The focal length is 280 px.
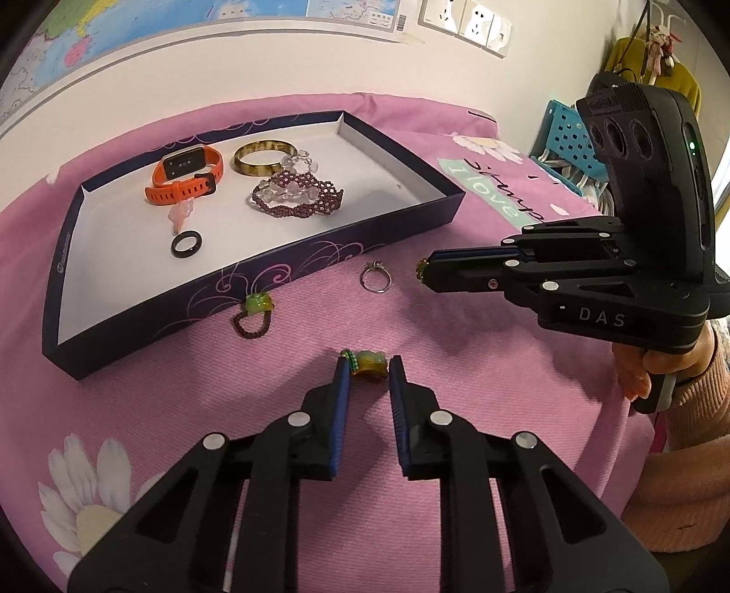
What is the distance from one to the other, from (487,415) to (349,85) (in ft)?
1.36

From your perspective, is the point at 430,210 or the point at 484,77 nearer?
the point at 430,210

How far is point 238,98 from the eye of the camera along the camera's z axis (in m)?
0.25

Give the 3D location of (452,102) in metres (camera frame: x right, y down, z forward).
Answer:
(0.162, -0.368, 0.431)

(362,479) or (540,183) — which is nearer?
(362,479)

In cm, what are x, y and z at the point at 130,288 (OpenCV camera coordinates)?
(-14.4, -0.3, 12.6)

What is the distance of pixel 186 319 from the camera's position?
0.396 ft

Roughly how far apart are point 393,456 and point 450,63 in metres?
0.55

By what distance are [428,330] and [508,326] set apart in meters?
0.06

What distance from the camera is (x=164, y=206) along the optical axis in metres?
0.17

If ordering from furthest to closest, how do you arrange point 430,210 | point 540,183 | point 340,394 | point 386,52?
point 540,183, point 386,52, point 430,210, point 340,394

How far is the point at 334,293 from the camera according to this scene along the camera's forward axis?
0.16 metres

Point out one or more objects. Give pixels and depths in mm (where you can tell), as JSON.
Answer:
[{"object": "orange watch", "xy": [187, 176]}, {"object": "desk", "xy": [479, 365], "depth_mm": 144}, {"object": "dark blue tray", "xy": [411, 219], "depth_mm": 181}, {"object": "green-yellow bead charm", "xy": [367, 363], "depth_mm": 122}]

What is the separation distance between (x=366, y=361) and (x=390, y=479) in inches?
2.16

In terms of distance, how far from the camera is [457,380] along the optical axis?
136 millimetres

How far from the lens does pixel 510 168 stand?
0.35 m

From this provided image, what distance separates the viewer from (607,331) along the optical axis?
3.15 inches

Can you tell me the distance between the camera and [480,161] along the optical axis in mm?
335
